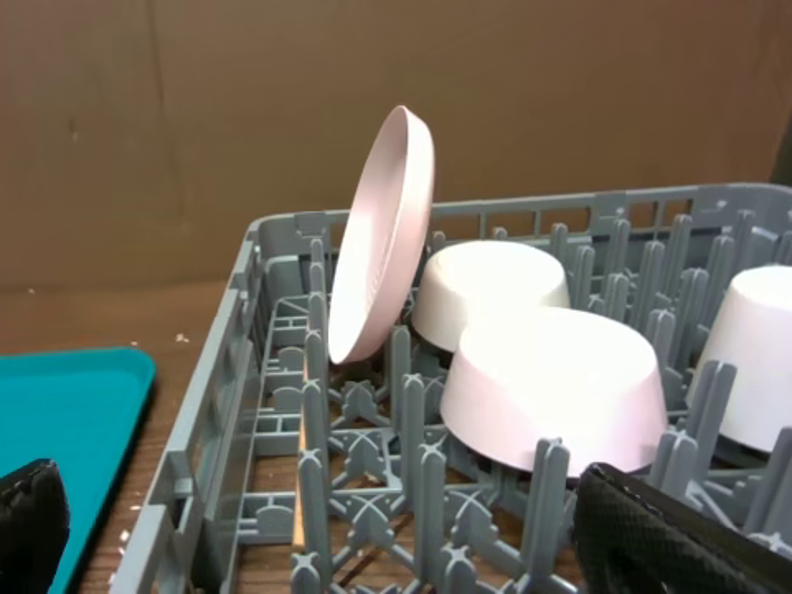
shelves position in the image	Not in frame.
grey rack position in the image	(226, 431)
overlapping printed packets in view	No.
